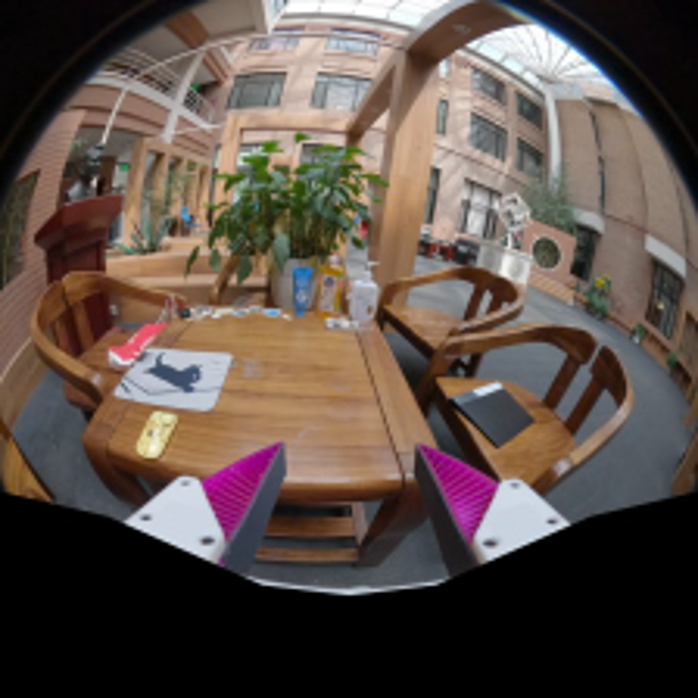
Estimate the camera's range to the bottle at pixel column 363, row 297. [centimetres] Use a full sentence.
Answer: Along the camera's viewing axis, the bottle at pixel column 363, row 297 is 87.7 cm out.
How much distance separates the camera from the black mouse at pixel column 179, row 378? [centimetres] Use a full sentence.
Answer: In camera coordinates, the black mouse at pixel column 179, row 378 has a depth of 50.8 cm.
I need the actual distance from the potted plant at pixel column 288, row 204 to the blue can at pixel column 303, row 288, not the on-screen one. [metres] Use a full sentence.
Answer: The vector from the potted plant at pixel column 288, row 204 to the blue can at pixel column 303, row 288 has a length of 0.556 m.
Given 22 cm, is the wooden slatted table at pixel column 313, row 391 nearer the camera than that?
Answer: No.
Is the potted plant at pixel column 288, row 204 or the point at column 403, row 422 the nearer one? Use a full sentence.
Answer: When the potted plant at pixel column 288, row 204 and the point at column 403, row 422 are compared by distance to the camera, the closer is the point at column 403, row 422.
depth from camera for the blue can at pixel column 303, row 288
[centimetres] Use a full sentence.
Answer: In camera coordinates, the blue can at pixel column 303, row 288 has a depth of 85.5 cm.
